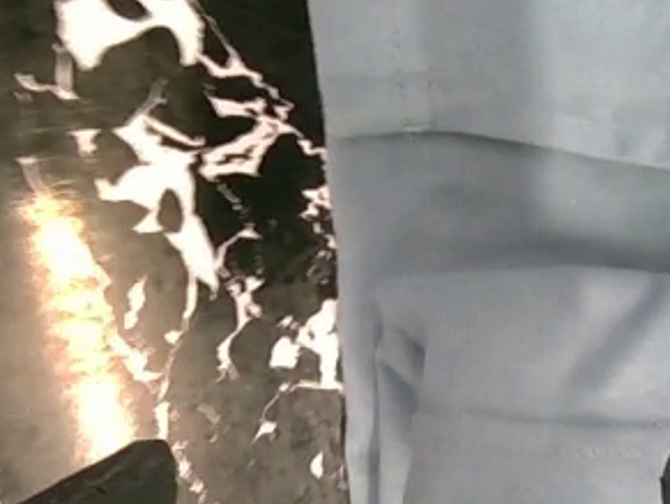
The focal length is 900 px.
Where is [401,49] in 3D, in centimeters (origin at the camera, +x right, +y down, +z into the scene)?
(1.5, -4.3, 19.6)

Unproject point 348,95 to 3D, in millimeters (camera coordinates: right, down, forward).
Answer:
(3, -33, 198)

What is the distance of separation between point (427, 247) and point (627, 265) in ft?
0.159

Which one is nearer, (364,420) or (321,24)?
(321,24)

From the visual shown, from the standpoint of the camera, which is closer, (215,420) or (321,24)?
(321,24)

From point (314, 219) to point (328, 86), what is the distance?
0.029 meters

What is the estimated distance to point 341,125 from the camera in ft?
0.655

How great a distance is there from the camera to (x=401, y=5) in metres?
0.194

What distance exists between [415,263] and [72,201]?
76 mm

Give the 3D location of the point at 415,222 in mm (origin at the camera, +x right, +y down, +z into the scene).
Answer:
(19, -6, 206)

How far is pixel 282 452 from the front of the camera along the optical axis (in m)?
0.219

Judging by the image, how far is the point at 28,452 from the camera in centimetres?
21.6

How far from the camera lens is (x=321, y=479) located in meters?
0.221

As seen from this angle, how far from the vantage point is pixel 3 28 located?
0.193m

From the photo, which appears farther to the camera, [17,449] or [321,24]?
[17,449]

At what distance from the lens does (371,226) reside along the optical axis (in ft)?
0.674

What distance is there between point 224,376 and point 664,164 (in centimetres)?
11.3

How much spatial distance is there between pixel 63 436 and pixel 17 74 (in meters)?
0.082

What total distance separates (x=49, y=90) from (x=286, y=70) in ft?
0.160

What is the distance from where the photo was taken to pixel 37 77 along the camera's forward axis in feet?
0.642

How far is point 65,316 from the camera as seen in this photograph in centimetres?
20.8
